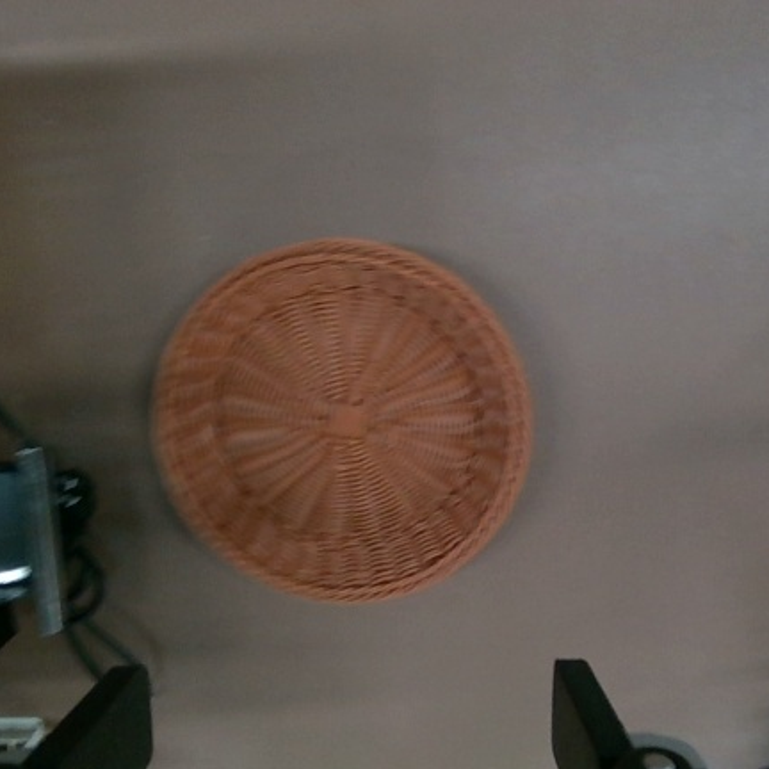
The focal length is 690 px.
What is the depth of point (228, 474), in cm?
58.3
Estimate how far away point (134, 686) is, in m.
0.134
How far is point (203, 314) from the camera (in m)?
0.521
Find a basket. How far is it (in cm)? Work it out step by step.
Position in the image: (344, 408)
Endpoints: (153, 420), (529, 420)
Size in pixels = 529 - 153 = 376 px
Physical size ≈ 29.1 cm
Distance from the camera = focal length × physical size / size in pixels = 690 × 29.1 / 376 = 53.4 cm
